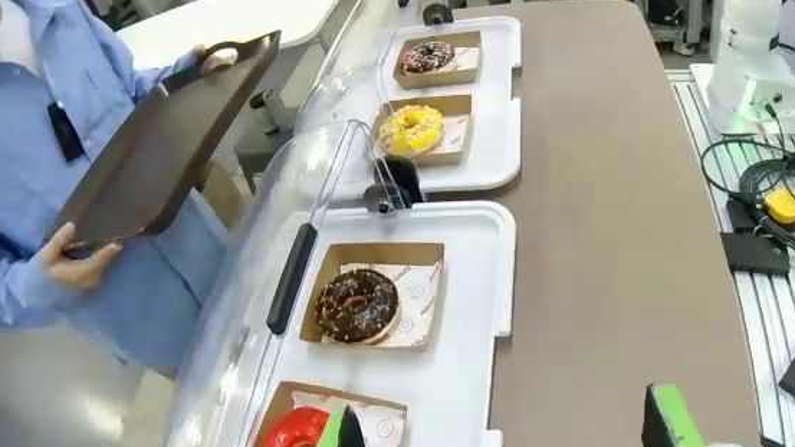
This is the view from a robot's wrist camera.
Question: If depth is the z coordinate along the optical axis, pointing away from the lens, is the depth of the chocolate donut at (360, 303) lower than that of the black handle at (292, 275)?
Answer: no

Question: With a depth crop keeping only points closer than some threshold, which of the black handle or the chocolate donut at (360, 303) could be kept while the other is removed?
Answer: the black handle

